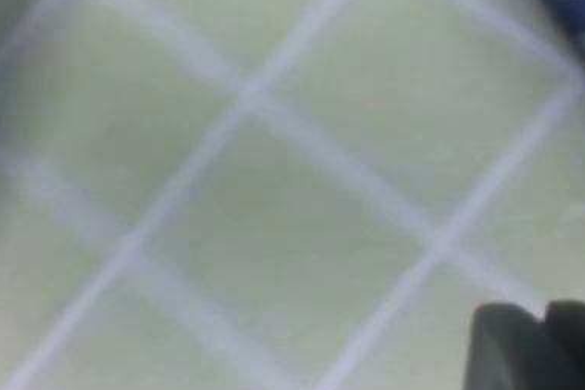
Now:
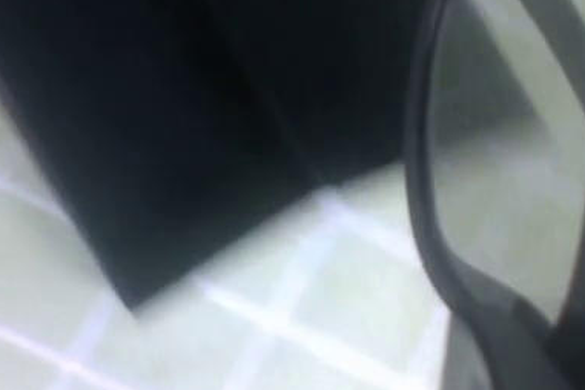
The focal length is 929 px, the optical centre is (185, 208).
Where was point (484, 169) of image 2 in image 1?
out of view
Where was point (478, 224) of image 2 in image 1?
out of view
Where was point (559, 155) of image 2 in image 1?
out of view
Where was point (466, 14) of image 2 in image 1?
out of view
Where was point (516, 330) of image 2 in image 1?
on the gripper
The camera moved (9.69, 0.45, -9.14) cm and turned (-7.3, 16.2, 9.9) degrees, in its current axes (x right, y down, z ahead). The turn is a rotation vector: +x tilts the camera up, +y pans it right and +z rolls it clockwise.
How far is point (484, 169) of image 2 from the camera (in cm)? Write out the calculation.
Same point in image 1: out of view, so can't triangulate
Depth by eye ≈ 28.4 cm
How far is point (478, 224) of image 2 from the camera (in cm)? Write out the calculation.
Same point in image 1: out of view, so can't triangulate
Depth by eye ≈ 28.4 cm
